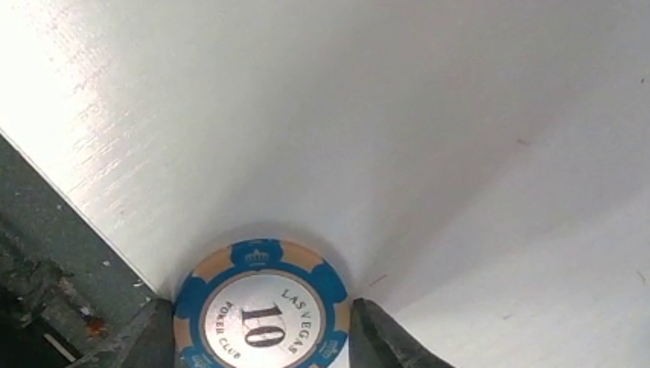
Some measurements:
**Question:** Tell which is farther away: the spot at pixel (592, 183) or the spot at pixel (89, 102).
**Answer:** the spot at pixel (592, 183)

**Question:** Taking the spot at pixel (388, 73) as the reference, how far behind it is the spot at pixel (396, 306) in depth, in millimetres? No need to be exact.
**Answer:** 20 mm

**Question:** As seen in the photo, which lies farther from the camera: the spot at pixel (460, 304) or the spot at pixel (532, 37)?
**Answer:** the spot at pixel (460, 304)

